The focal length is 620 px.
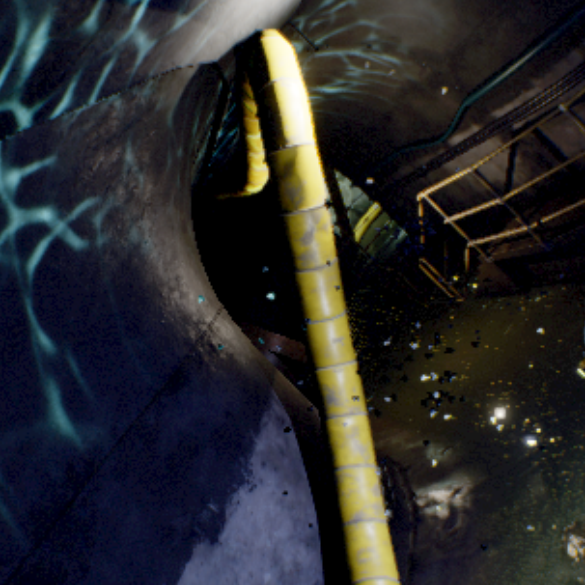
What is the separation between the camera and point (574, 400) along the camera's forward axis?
6479mm

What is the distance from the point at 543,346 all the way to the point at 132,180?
546 cm

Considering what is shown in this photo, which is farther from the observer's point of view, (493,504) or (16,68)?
(493,504)

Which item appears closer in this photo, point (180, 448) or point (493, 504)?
point (180, 448)

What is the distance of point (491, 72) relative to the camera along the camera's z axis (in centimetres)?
807

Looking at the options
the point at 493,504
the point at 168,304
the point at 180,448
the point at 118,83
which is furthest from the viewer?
the point at 493,504

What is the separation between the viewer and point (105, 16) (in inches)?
116

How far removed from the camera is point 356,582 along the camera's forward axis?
463 cm

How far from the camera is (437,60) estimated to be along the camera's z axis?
8449 mm

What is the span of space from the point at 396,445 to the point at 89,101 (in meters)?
5.86

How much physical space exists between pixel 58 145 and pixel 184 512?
107 inches

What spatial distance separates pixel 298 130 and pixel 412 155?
640 cm

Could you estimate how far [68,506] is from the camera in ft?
12.4

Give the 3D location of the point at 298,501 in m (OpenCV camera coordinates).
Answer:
(0.03, 1.81, 5.25)

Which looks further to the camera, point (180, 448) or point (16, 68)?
point (180, 448)

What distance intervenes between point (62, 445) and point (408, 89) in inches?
293

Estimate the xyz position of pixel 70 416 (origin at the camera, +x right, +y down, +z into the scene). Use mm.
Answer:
(-1525, 845, 4044)

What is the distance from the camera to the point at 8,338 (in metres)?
3.63

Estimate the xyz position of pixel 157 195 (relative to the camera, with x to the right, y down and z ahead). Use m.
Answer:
(-1.18, -0.82, 5.30)

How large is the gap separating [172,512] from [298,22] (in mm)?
5529

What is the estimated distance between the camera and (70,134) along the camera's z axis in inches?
150

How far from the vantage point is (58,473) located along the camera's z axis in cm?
381

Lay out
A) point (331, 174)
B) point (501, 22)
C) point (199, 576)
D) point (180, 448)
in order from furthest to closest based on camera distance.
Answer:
point (331, 174)
point (501, 22)
point (180, 448)
point (199, 576)
